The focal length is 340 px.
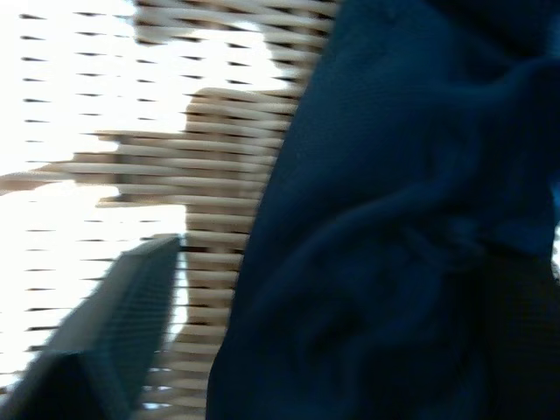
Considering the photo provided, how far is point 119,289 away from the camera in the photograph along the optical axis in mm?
62

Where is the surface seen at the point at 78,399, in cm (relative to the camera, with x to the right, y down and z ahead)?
(-2.9, 2.8, 5.0)

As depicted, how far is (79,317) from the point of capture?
5.5cm

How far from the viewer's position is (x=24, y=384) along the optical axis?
0.05 metres

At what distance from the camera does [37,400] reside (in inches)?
1.84

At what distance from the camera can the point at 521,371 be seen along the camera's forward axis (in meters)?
0.07

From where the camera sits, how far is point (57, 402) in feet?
0.16

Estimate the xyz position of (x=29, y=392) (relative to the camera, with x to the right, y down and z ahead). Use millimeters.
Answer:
(-34, 24, 46)

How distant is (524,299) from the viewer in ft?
0.22

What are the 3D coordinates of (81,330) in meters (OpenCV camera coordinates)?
(-0.030, 0.018, 0.053)

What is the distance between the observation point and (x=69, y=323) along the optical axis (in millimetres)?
53

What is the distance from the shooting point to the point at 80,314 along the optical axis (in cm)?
5.5
